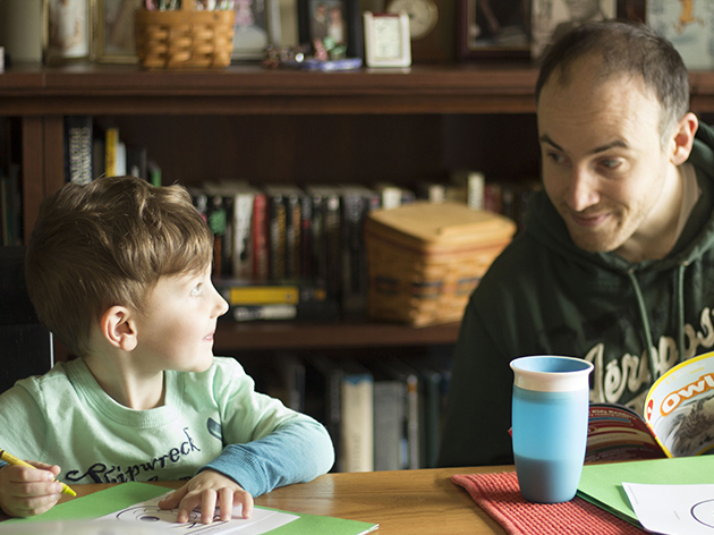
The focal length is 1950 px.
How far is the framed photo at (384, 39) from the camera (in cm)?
331.4
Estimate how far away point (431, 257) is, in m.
3.266
